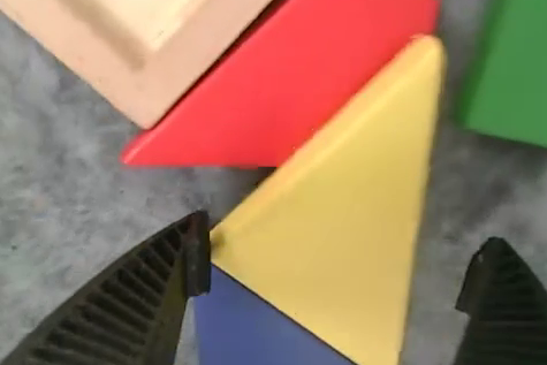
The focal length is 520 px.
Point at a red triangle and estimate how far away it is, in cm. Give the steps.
Pixel: (356, 13)
Edge pixels: (280, 6), (358, 87)
Span in pixels = sqrt((358 - 280)^2 + (87 - 6)^2) = 112 px
Physical span: about 2.5 cm
Distance = focal length * physical span / span in pixels = 520 * 2.5 / 112 = 11.6 cm
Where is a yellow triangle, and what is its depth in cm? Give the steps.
Pixel: (320, 241)
Edge pixels: (258, 187), (420, 212)
Span in pixels = sqrt((420 - 258)^2 + (212 - 187)^2) = 164 px
Physical span: about 3.9 cm
Distance = focal length * physical span / span in pixels = 520 * 3.9 / 164 = 12.4 cm
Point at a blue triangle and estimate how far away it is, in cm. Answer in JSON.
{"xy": [253, 349], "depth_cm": 14.0}
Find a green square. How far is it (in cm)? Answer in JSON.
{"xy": [534, 88], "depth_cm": 11.9}
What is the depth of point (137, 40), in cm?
11.7
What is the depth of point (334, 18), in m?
0.11
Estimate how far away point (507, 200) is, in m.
0.14
